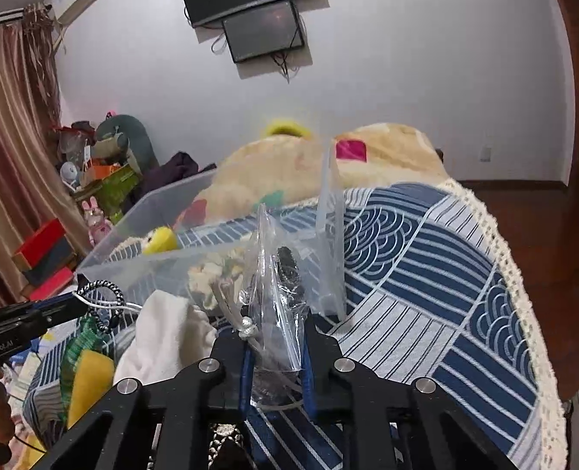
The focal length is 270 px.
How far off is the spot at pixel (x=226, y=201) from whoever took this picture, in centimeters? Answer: around 32.9 centimeters
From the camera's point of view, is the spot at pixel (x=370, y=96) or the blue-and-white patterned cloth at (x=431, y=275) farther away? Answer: the spot at pixel (x=370, y=96)
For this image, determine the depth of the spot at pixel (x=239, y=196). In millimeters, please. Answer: around 323 millimeters
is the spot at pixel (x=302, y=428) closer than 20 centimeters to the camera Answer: yes
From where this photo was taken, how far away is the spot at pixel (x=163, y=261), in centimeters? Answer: around 16.9 centimeters
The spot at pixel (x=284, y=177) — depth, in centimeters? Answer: around 29.8 centimeters
